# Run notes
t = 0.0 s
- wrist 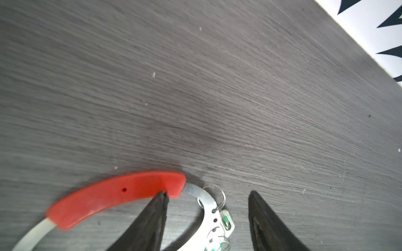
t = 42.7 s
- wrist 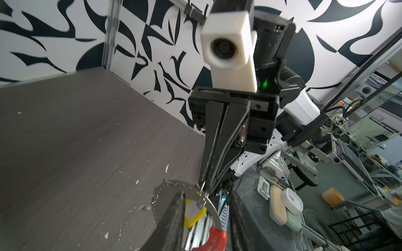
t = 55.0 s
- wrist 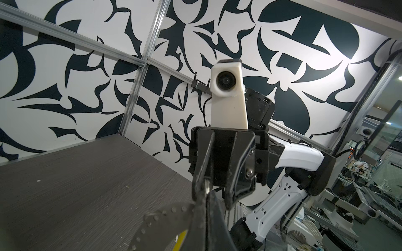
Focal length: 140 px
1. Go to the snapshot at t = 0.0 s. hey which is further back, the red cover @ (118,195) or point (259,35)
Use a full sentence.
Comparing the red cover @ (118,195) with point (259,35), the object at greater depth is point (259,35).
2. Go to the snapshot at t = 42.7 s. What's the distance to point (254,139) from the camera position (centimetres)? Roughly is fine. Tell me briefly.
The scene depth at point (254,139) is 17 centimeters.
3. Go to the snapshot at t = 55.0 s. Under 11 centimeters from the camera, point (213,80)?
no
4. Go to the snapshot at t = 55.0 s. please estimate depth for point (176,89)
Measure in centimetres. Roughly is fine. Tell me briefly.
Measured from the camera, point (176,89) is 78 centimeters away.
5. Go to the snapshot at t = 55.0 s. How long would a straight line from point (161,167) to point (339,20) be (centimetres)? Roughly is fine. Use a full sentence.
In the real scene, point (161,167) and point (339,20) are separated by 101 centimeters, point to point.
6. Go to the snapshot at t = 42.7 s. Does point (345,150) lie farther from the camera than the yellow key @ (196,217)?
yes
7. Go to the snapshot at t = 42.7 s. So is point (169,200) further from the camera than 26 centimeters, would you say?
no
